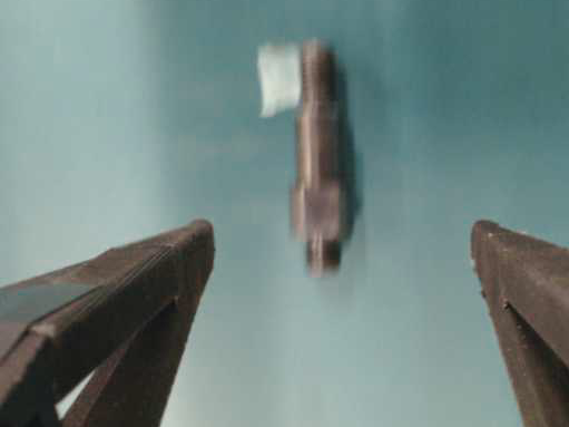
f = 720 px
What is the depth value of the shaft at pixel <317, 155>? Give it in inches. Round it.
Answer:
Looks like 8 inches.
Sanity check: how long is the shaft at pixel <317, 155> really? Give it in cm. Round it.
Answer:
Best guess, 7 centimetres.
